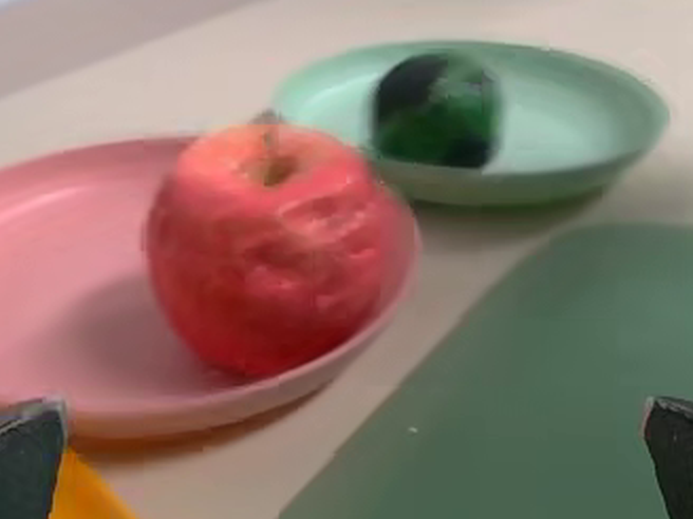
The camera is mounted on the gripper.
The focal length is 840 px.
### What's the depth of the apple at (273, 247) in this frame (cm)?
23.6cm

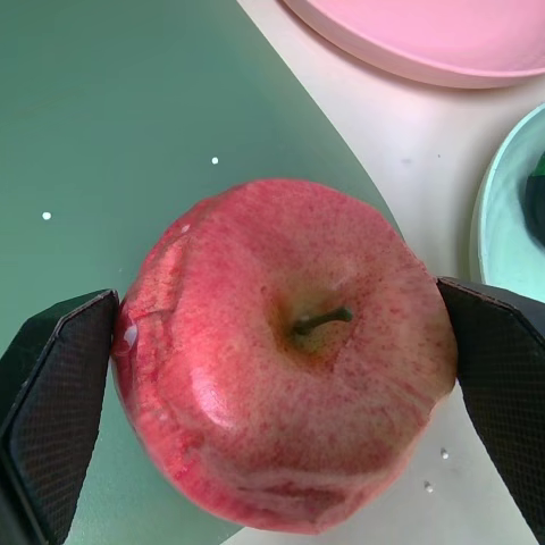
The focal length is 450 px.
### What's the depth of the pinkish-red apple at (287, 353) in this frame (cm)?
8.1cm

